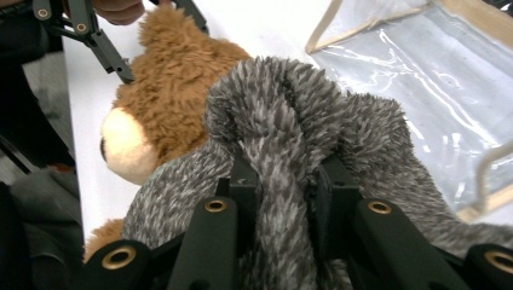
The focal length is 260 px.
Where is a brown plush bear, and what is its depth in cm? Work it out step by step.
Position in the image: (154, 129)
Endpoints: (124, 178), (200, 31)
Size in the image = √((200 − 124)² + (178 − 31)²) = 165 px
Actual size ≈ 11.8 cm
Depth = focal length × actual size ÷ size in the image = 260 × 11.8 ÷ 165 = 18.6 cm
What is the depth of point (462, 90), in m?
0.288
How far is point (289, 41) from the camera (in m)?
0.349
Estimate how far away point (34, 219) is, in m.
0.334
